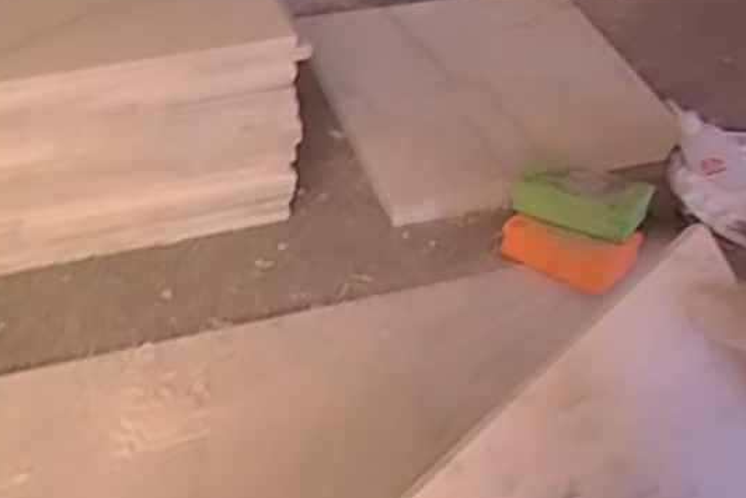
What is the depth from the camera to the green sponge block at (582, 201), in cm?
69.4
